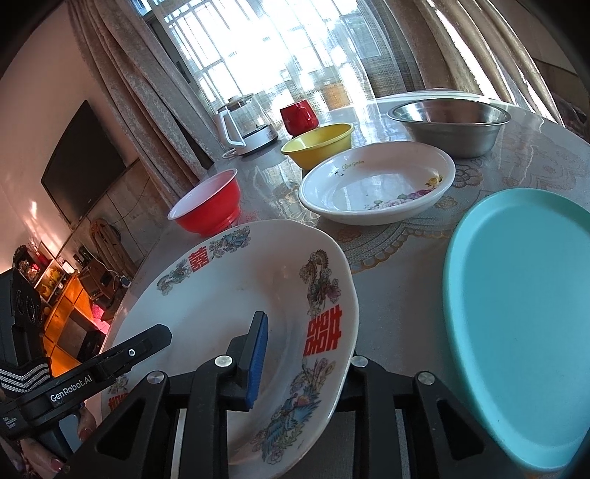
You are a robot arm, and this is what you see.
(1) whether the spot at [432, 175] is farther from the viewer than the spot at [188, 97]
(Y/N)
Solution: N
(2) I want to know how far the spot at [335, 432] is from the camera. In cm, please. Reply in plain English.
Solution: The camera's distance to the spot at [335, 432] comes out to 8.5 centimeters.
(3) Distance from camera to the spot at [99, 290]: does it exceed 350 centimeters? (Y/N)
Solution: N
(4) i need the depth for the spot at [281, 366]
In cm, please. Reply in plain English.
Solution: The camera's distance to the spot at [281, 366] comes out to 11.1 centimeters.
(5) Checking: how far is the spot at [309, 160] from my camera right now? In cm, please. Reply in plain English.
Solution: The camera sees the spot at [309, 160] at a depth of 29.5 centimeters.
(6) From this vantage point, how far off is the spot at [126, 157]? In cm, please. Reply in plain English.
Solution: From where the picture was taken, the spot at [126, 157] is about 103.2 centimeters away.
